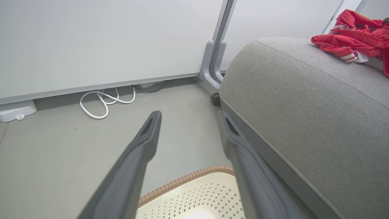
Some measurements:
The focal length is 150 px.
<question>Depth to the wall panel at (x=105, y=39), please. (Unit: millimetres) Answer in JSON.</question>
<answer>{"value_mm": 446}</answer>
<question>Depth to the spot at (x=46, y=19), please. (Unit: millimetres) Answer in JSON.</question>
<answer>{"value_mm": 343}</answer>
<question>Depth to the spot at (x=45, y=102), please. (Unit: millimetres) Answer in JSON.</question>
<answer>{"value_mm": 506}</answer>
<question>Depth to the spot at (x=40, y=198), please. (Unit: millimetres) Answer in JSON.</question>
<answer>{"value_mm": 304}</answer>
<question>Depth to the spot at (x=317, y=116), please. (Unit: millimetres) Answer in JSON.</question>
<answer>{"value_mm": 301}</answer>
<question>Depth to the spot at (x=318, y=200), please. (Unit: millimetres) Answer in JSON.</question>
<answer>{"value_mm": 322}</answer>
